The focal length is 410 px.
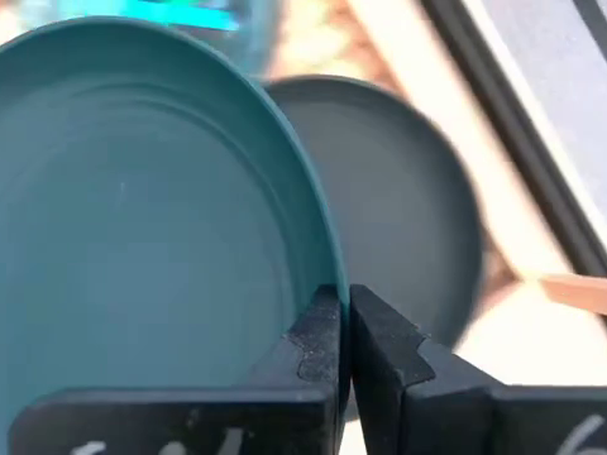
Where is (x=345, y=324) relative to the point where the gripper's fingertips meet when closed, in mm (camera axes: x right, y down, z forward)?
(-3, 1, -22)

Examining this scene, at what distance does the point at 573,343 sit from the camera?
0.31 meters

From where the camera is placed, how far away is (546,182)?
301 millimetres

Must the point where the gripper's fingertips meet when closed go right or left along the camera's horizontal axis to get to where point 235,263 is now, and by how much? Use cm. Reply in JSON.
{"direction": "left", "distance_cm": 3.3}

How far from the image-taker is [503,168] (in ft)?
1.00

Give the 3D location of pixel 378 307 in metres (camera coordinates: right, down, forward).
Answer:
(0.017, 0.018, 0.090)

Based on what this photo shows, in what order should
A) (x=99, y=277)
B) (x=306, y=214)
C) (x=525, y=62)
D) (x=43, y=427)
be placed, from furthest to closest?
(x=525, y=62)
(x=99, y=277)
(x=306, y=214)
(x=43, y=427)

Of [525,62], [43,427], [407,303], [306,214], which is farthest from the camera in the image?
[525,62]

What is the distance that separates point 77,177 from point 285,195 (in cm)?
7.6

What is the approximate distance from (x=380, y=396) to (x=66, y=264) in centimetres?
12.3

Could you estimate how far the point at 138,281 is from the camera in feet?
0.46

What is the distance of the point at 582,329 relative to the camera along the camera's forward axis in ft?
1.02

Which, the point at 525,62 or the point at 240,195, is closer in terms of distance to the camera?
the point at 240,195

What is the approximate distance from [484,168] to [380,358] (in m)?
0.27

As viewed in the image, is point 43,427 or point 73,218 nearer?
point 43,427

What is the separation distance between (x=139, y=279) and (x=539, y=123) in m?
0.30

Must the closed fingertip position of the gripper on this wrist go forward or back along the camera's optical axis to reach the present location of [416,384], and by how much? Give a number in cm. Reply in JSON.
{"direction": "back", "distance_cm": 5.0}

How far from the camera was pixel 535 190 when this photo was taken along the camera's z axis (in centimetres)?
30.5

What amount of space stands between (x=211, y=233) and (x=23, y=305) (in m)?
0.08

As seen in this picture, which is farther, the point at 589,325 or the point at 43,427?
the point at 589,325

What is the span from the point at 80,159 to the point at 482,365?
0.950ft

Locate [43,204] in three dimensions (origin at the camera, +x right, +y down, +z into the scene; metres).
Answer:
(-0.093, -0.008, 0.147)

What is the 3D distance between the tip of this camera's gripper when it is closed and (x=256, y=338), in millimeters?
37

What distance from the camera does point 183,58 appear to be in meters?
0.13

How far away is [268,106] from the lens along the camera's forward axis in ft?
0.38

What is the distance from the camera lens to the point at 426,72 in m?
0.29

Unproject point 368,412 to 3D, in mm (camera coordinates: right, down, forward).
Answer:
(13, 36, 80)
